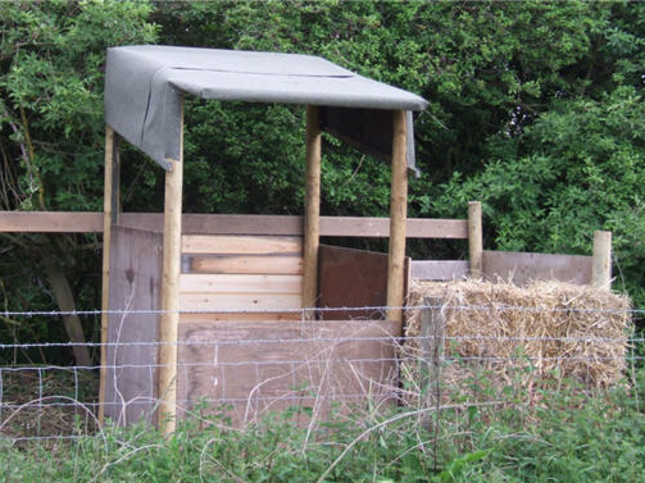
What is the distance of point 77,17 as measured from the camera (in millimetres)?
7538

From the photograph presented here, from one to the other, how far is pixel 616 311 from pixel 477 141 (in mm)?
5192

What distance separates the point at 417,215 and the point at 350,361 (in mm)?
4479

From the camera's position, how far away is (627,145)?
8658mm

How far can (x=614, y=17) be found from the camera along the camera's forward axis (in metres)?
9.55

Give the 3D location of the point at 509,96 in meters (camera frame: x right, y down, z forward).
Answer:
(1.89, -1.46, 9.44)

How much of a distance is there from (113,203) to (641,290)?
4.65 metres

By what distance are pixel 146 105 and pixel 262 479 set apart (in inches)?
108

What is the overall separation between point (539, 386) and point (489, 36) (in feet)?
15.7

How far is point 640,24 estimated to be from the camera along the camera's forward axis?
938 cm

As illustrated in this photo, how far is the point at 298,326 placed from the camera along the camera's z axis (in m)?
5.46

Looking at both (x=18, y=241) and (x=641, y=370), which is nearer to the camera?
(x=641, y=370)

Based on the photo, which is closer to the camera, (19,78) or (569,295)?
(569,295)

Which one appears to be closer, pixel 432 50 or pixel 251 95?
pixel 251 95

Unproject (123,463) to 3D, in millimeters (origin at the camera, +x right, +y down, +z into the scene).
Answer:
(-833, 930, 3870)

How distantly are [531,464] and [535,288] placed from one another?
1720mm

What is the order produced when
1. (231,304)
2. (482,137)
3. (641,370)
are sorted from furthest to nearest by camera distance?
1. (482,137)
2. (231,304)
3. (641,370)

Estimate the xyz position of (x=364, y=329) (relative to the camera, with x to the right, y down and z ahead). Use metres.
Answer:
(0.25, 0.53, 5.61)

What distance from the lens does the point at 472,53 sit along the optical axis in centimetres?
913

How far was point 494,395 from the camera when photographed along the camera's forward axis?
14.2 ft

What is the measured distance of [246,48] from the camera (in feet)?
26.8

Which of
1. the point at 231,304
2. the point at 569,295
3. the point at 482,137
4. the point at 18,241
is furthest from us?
the point at 482,137

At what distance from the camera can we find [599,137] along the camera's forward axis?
867 centimetres
